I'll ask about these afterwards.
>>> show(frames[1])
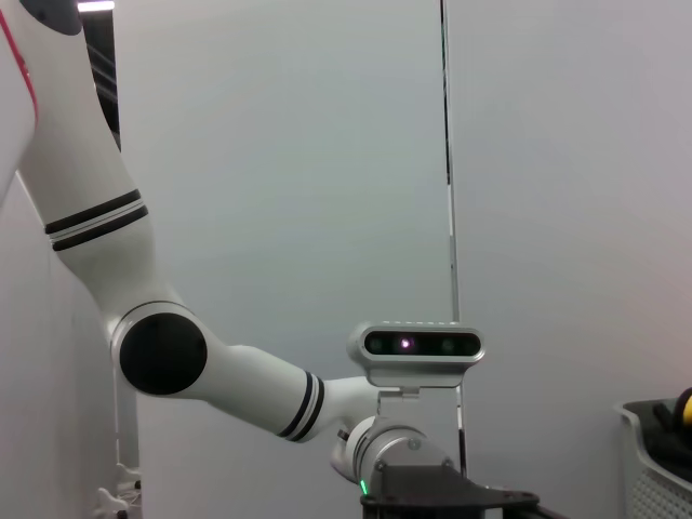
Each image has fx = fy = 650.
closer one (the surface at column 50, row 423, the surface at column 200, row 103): the surface at column 200, row 103
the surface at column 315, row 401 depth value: 53.0 centimeters
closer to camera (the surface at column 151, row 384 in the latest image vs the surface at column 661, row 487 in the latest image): the surface at column 151, row 384 in the latest image
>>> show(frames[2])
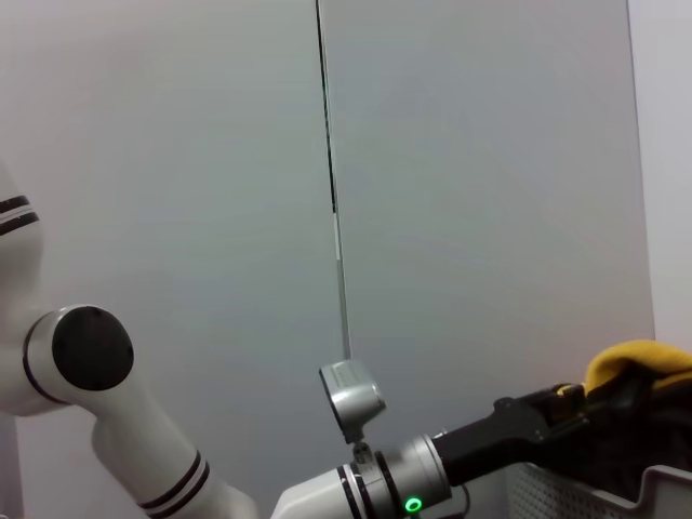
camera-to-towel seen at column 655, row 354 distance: 61.3 centimeters
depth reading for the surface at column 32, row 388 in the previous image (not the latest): 118.2 centimeters
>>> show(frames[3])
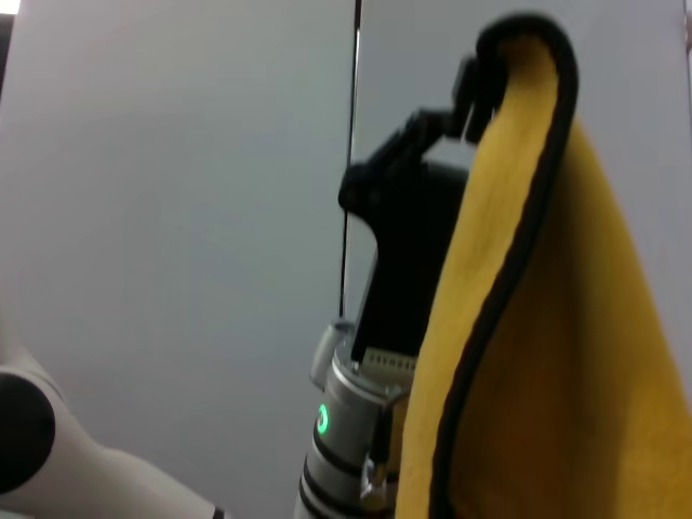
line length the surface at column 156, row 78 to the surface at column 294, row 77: 15.3 centimeters
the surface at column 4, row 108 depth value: 71.6 centimeters
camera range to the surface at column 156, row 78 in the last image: 73.4 centimeters
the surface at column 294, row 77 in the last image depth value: 74.4 centimeters
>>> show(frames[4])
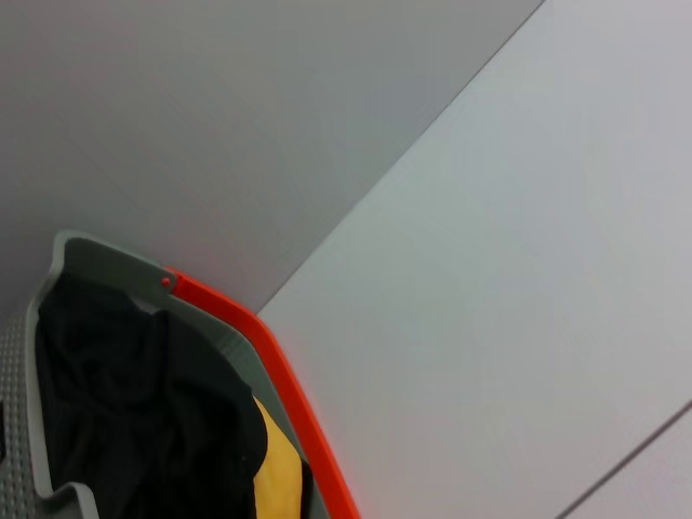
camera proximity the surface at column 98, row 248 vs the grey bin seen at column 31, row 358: the grey bin seen at column 31, row 358
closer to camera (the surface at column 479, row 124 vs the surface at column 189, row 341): the surface at column 189, row 341
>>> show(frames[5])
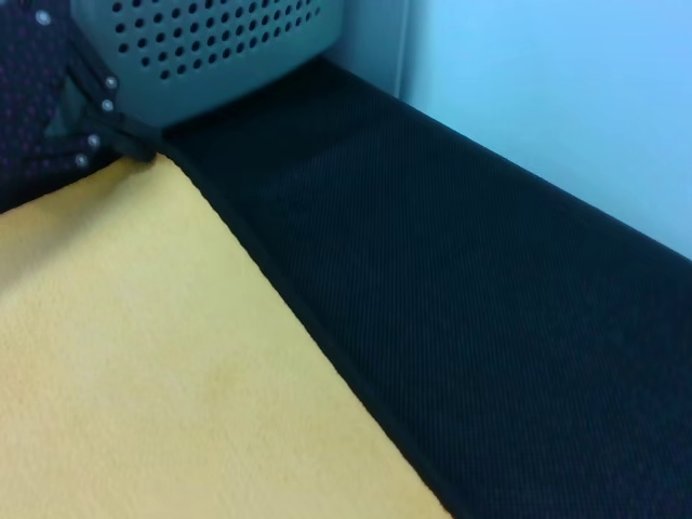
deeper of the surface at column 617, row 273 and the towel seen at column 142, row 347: the surface at column 617, row 273
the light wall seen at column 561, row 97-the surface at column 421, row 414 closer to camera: the surface at column 421, row 414
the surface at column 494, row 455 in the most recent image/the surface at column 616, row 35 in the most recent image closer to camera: the surface at column 494, row 455 in the most recent image
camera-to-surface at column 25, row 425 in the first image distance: 115.2 centimeters
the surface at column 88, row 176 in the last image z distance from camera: 33.2 centimeters
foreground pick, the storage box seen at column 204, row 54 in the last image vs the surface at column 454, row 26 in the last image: the storage box seen at column 204, row 54 in the last image
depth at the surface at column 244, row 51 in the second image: 78.6 centimeters
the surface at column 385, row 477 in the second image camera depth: 51.1 centimeters
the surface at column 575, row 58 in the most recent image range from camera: 36.1 centimeters
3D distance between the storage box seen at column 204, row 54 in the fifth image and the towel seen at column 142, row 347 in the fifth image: 17.8 centimeters
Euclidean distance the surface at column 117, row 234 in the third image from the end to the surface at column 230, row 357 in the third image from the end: 17.7 centimeters
